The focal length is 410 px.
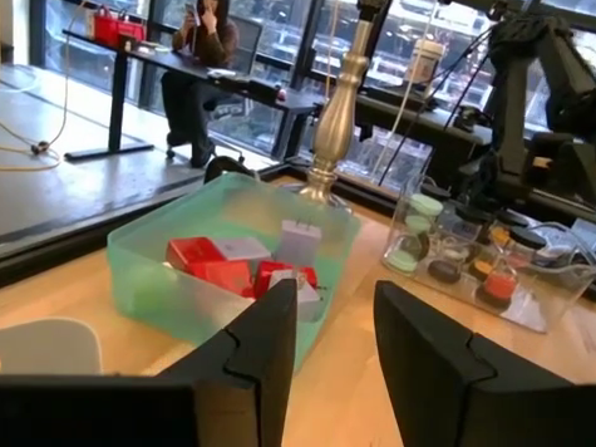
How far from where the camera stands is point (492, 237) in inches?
20.38

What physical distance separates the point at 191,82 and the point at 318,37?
1299 millimetres

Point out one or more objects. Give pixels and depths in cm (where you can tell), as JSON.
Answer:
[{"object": "clear tray", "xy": [550, 288]}, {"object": "green tray", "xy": [158, 284], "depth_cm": 31.5}]

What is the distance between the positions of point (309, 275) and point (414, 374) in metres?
0.306

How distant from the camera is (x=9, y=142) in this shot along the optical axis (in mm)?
2561

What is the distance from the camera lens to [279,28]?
348.2 centimetres

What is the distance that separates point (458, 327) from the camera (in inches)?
3.02

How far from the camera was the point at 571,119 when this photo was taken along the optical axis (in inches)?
20.41

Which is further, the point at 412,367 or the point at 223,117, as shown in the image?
the point at 223,117

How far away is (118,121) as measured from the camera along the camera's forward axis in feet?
9.370

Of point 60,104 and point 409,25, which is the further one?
point 60,104

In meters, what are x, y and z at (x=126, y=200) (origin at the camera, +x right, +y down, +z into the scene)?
(-0.990, -0.133, 2.328)

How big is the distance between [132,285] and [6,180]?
2.335m

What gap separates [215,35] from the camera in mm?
2623

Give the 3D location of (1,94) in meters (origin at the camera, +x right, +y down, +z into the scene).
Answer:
(-2.455, -1.065, 3.324)

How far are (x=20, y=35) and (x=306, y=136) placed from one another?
355.9 cm

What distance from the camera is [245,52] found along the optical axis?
3.128 meters

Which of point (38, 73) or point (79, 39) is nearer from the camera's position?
point (79, 39)
